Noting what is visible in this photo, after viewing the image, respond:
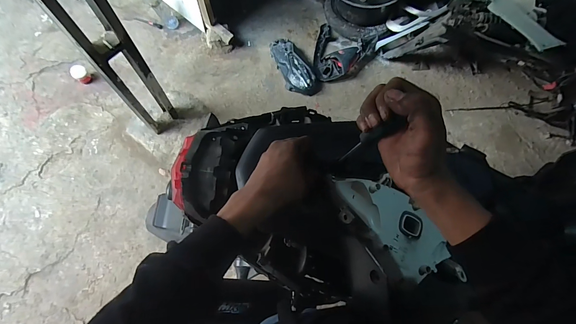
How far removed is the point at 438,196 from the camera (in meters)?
0.282

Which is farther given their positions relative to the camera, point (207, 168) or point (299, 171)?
point (207, 168)

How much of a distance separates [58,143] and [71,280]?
69.3cm

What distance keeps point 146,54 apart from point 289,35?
85.7cm

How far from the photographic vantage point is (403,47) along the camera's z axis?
155.5 centimetres

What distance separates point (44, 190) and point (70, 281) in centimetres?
46.5

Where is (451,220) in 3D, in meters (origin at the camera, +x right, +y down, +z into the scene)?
(0.162, 0.058, 0.283)

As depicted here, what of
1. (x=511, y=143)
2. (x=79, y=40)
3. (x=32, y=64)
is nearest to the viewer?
(x=79, y=40)

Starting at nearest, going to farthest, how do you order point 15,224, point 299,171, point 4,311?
1. point 299,171
2. point 4,311
3. point 15,224

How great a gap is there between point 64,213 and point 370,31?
1826mm

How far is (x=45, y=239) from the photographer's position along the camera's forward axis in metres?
1.341

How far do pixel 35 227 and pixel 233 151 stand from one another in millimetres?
1392

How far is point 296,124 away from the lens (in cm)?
62.0

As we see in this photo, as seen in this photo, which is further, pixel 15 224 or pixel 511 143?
pixel 511 143

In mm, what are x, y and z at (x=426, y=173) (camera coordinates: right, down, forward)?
(135, 11, 279)

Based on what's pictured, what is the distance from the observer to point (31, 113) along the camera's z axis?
1596 millimetres

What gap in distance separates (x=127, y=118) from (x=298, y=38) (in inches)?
41.69

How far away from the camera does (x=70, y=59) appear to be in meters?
1.747

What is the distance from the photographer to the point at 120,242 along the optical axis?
135.9 cm

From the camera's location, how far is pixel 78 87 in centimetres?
168.2

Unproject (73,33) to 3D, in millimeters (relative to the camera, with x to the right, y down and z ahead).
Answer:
(-626, -377, 881)

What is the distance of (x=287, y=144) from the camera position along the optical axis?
1.217ft

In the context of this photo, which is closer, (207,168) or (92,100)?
(207,168)
